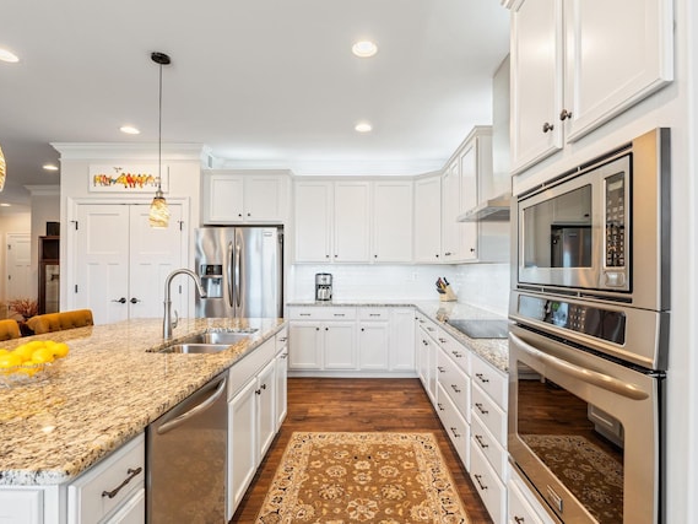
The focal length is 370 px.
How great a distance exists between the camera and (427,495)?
82.8 inches

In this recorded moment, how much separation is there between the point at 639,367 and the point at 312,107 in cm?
306

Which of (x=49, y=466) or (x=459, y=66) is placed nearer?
(x=49, y=466)

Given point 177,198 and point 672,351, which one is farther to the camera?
point 177,198

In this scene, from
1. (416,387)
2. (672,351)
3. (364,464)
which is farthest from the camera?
(416,387)

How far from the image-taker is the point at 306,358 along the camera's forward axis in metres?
4.30

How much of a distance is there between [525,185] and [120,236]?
14.4 feet

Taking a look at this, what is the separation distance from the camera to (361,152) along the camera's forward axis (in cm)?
449

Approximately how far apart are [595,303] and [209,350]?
2.02m

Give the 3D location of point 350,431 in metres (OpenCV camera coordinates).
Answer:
(0.01, 1.33, 2.92)

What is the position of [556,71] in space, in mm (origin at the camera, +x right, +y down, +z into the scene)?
(642, -588, 1125)

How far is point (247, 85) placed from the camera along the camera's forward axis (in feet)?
9.38

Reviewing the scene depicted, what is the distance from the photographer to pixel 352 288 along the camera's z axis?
16.1ft

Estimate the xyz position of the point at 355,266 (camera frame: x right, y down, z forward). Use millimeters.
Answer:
(89, 64, 4875)

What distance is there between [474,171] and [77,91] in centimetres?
319

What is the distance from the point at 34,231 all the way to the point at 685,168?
864cm

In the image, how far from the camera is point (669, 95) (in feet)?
2.34

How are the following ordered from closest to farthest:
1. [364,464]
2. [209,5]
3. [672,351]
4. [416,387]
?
[672,351], [209,5], [364,464], [416,387]

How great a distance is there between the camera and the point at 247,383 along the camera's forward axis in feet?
6.47

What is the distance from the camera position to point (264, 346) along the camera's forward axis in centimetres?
231

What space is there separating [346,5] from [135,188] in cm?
338

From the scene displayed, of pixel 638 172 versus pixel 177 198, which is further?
pixel 177 198

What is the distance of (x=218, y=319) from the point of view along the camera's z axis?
2.98 meters
